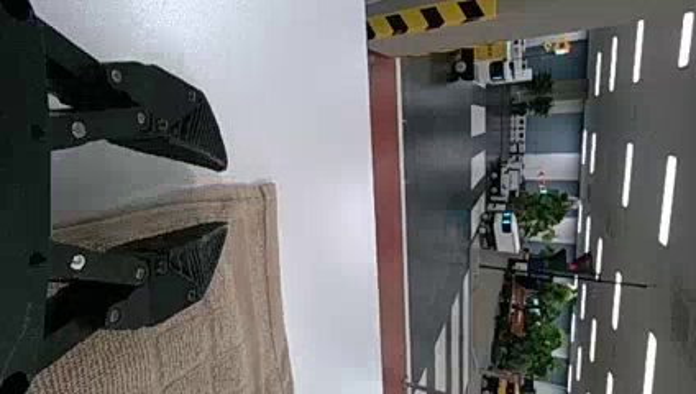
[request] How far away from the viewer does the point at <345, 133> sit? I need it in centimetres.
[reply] 36.1 centimeters.
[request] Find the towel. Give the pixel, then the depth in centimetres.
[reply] <247, 327>, 23.5 centimeters
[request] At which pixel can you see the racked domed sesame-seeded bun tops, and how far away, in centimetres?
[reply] No racked domed sesame-seeded bun tops in view.
